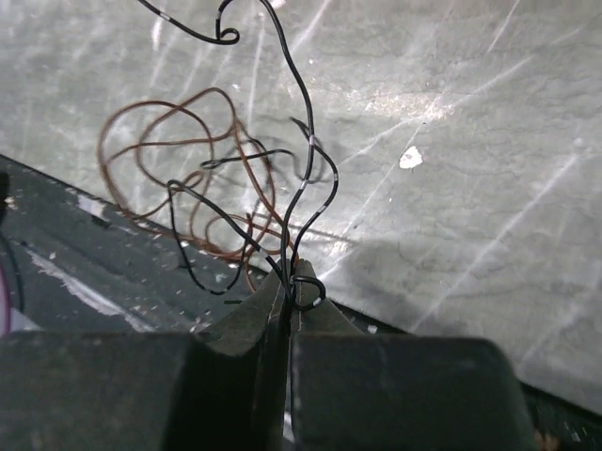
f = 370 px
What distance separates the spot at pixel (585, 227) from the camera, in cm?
13.0

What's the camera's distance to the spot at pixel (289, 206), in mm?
186

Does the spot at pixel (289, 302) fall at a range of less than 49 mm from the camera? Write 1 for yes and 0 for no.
0

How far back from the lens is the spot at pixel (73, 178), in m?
0.274

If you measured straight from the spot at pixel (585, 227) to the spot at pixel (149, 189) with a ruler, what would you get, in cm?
22.7

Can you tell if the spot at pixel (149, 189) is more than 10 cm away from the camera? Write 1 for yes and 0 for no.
1

